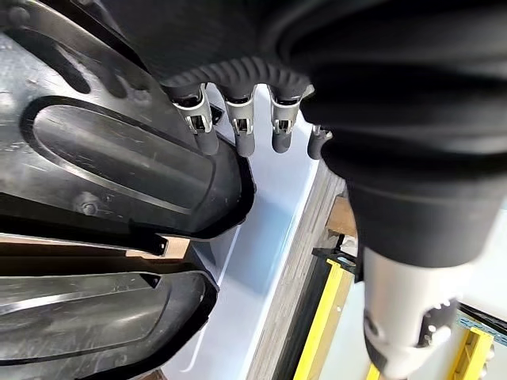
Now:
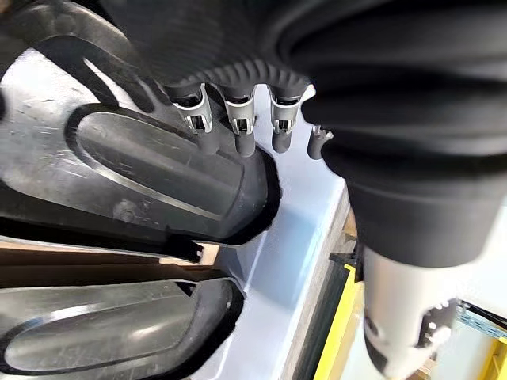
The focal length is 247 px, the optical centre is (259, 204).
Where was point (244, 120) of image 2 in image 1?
on the gripper
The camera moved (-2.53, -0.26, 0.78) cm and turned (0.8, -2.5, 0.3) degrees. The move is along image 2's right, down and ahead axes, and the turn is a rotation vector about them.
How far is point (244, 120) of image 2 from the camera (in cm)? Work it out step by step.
Match in image 1: it moves with the camera, so can't triangulate
Estimated depth ≈ 15.6 cm
